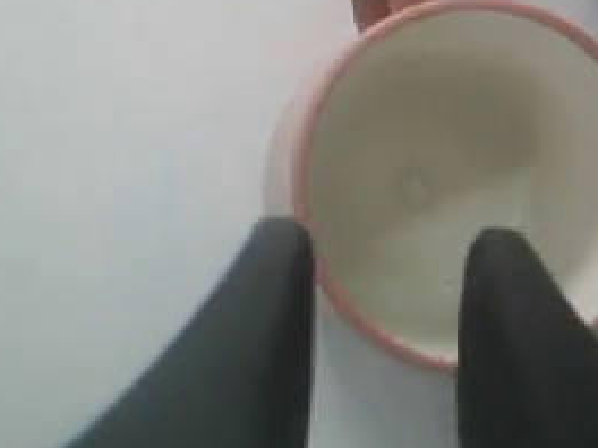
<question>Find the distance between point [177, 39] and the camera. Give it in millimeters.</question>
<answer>~326 mm</answer>
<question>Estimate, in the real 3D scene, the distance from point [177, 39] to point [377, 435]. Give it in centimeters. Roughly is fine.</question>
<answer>~13 cm</answer>
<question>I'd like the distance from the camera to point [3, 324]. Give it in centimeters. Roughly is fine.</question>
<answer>~32 cm</answer>
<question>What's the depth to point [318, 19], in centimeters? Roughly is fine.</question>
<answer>~33 cm</answer>
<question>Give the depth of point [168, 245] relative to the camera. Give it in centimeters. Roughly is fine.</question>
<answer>~33 cm</answer>
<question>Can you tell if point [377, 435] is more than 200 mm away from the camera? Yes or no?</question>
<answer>Yes</answer>
